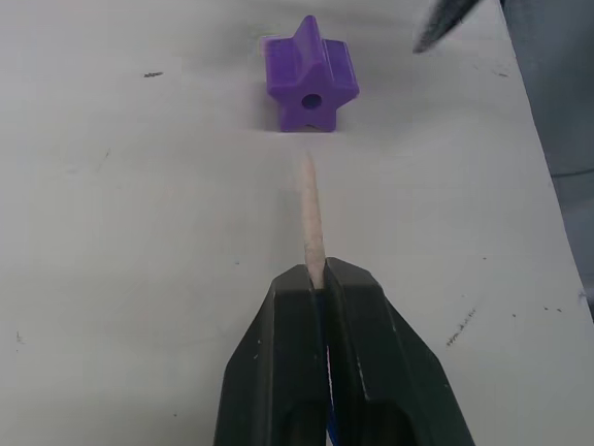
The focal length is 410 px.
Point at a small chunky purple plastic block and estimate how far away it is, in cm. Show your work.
Location: (311, 81)
Opposite edges: (296, 31), (324, 130)
Apparent size = sqrt((324 - 296)**2 + (130 - 31)**2) = 103 px
True size ~ 3.8 cm
Depth = focal length * true size / apparent size = 410 * 3.8 / 103 = 15.1 cm
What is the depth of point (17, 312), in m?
0.119
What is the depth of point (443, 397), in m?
0.061
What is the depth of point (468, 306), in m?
0.131
